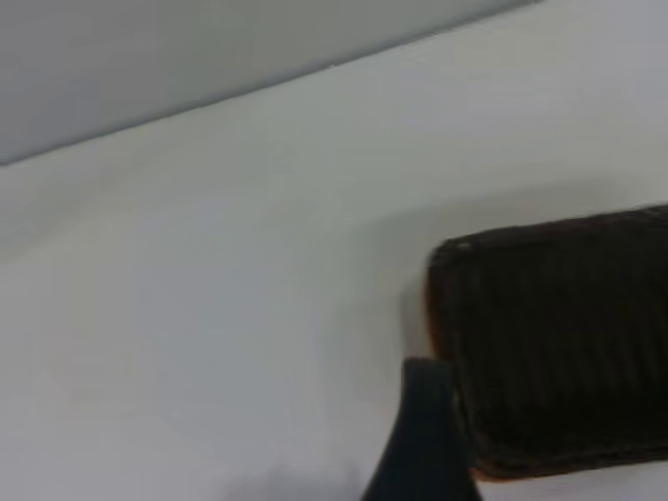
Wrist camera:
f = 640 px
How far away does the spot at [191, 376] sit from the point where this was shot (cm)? Close to 59.0 cm.
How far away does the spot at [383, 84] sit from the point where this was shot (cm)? Close to 68.3 cm.
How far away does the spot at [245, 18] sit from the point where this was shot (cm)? Close to 59.2 cm.
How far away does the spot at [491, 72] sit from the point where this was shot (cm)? Close to 67.1 cm.
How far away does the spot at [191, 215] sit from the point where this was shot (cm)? Close to 65.1 cm.
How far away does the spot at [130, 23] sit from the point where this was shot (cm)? Close to 56.4 cm.
